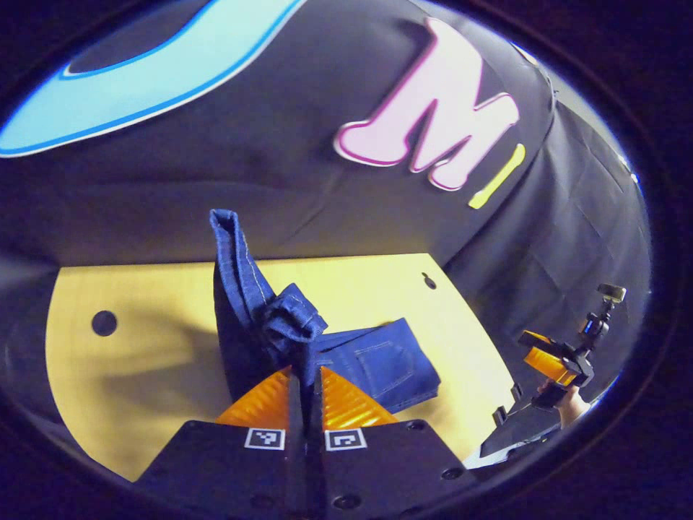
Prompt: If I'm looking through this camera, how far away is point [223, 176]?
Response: 20 centimetres.

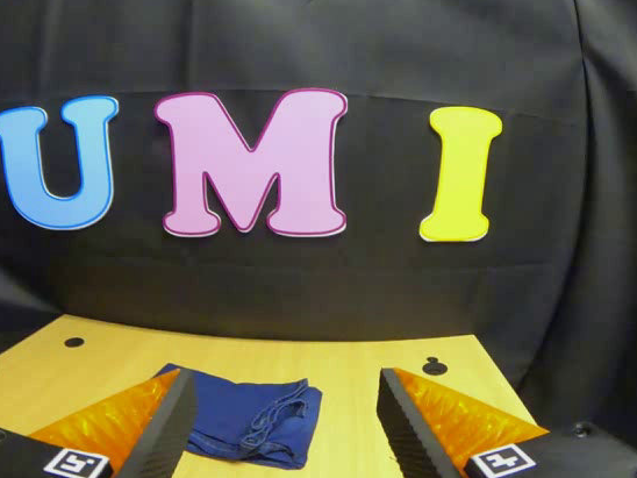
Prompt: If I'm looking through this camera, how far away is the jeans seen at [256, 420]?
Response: 49 centimetres.

